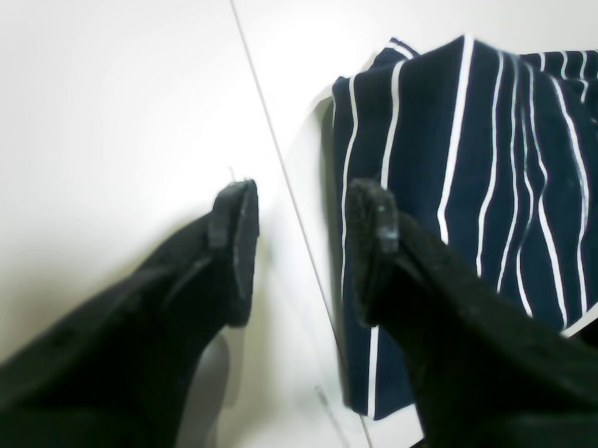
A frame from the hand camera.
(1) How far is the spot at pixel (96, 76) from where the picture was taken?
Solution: Around 5.9 inches.
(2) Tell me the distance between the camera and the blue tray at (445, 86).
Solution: No blue tray in view.
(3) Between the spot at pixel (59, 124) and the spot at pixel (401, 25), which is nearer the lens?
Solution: The spot at pixel (59, 124).
